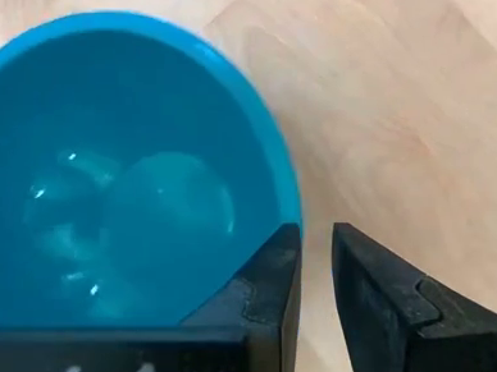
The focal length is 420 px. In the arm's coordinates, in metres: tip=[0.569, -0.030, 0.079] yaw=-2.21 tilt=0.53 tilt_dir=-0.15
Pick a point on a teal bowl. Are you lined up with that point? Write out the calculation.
Teal bowl: pixel (106, 188)
Spot straight below the gripper: (351, 238)
Error right in the image ≈ -0.105 m
Error up in the image ≈ 0.023 m
Image right, in the arm's axes = (cos(yaw), sin(yaw)) = (cos(-2.21), sin(-2.21)) = (-0.597, -0.803)
Image up, in the arm's axes = (-sin(yaw), cos(yaw)) = (0.803, -0.597)
Move = error right × image right + error up × image up = -0.105 × (-0.597, -0.803) + 0.023 × (0.803, -0.597) = (0.081, 0.071) m
Target = tip + move = (0.569, -0.030) + (0.081, 0.071) = (0.650, 0.041) m
Distance to move = √(0.081² + 0.071²) = 0.108 m
Lined up (within 0.02 m)? 0.108 ≥ 0.02, so no
